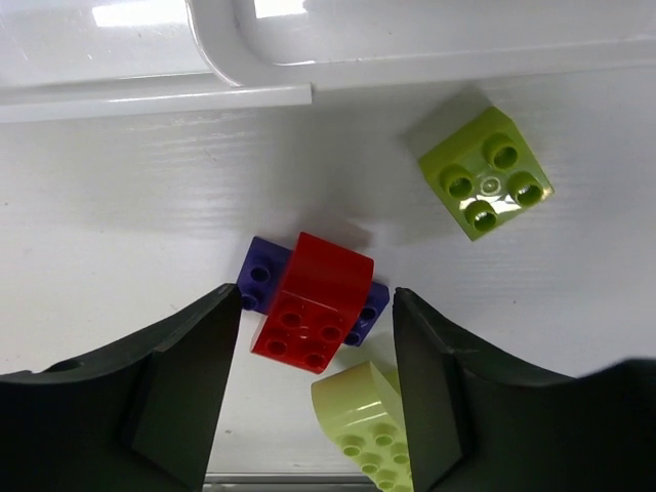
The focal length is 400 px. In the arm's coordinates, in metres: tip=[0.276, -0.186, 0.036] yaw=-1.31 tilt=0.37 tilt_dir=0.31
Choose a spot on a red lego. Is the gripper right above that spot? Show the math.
Red lego: at (320, 299)
Where the gripper would land: (311, 293)
Gap right in the picture ≈ 0.002 m
Gap up in the picture ≈ -0.003 m
Picture right, in the arm's axes = (cos(yaw), sin(yaw)) = (cos(-1.31), sin(-1.31)) = (0.258, -0.966)
Picture up, in the arm's axes = (-sin(yaw), cos(yaw)) = (0.966, 0.258)
Move = gap right × picture right + gap up × picture up = 0.002 × (0.258, -0.966) + (-0.003) × (0.966, 0.258) = (-0.002, -0.003) m
Goal = tip + move = (0.276, -0.186) + (-0.002, -0.003) = (0.274, -0.189) m
Distance to move = √((-0.002)² + (-0.003)²) = 0.004 m
Lined up (within 0.02 m)? 0.004 < 0.02, so yes
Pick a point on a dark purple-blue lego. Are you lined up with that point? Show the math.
Dark purple-blue lego: at (264, 263)
Where the gripper would land: (311, 293)
Gap right in the picture ≈ -0.020 m
Gap up in the picture ≈ 0.003 m
Picture right, in the arm's axes = (cos(yaw), sin(yaw)) = (cos(-1.31), sin(-1.31)) = (0.258, -0.966)
Picture up, in the arm's axes = (-sin(yaw), cos(yaw)) = (0.966, 0.258)
Move = gap right × picture right + gap up × picture up = -0.020 × (0.258, -0.966) + 0.003 × (0.966, 0.258) = (-0.002, 0.020) m
Goal = tip + move = (0.276, -0.186) + (-0.002, 0.020) = (0.274, -0.166) m
Distance to move = √((-0.002)² + 0.020²) = 0.02010 m
Lined up (within 0.02 m)? 0.02010 ≥ 0.02, so no
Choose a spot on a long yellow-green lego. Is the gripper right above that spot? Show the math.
Long yellow-green lego: at (356, 402)
Where the gripper would land: (311, 293)
Gap right in the picture ≈ 0.018 m
Gap up in the picture ≈ -0.056 m
Picture right, in the arm's axes = (cos(yaw), sin(yaw)) = (cos(-1.31), sin(-1.31)) = (0.258, -0.966)
Picture up, in the arm's axes = (-sin(yaw), cos(yaw)) = (0.966, 0.258)
Move = gap right × picture right + gap up × picture up = 0.018 × (0.258, -0.966) + (-0.056) × (0.966, 0.258) = (-0.049, -0.032) m
Goal = tip + move = (0.276, -0.186) + (-0.049, -0.032) = (0.227, -0.218) m
Distance to move = √((-0.049)² + (-0.032)²) = 0.059 m
Lined up (within 0.02 m)? 0.059 ≥ 0.02, so no
